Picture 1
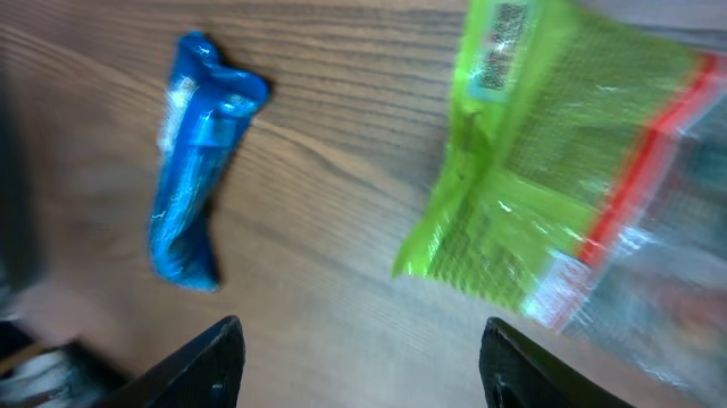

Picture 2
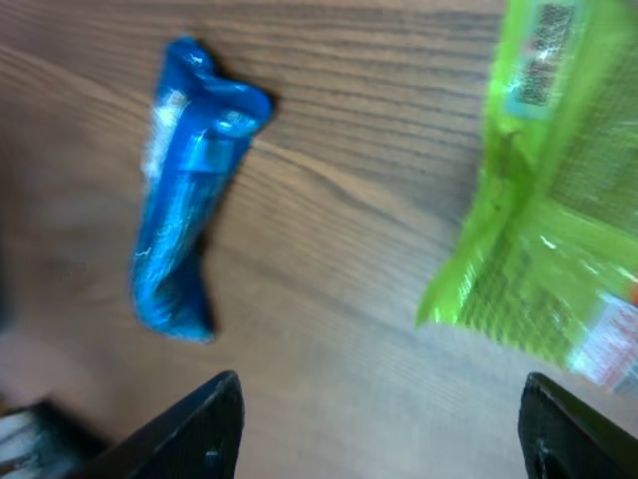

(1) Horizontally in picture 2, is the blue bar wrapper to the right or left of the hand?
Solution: Left.
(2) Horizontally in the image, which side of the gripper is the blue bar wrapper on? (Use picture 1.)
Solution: Left.
